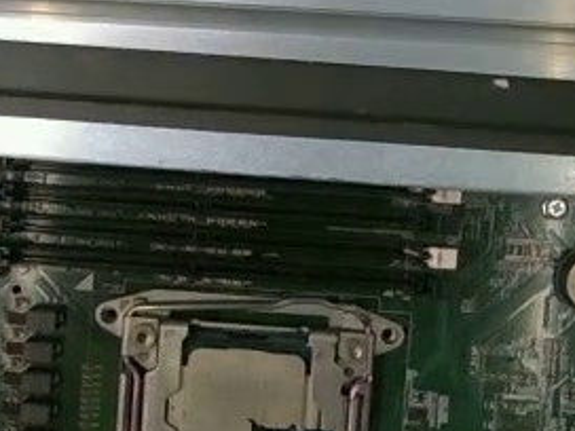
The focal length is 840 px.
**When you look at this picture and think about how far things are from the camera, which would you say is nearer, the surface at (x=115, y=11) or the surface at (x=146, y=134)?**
The surface at (x=146, y=134).

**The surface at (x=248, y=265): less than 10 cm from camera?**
No.

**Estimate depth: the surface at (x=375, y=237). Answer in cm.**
28.6 cm.

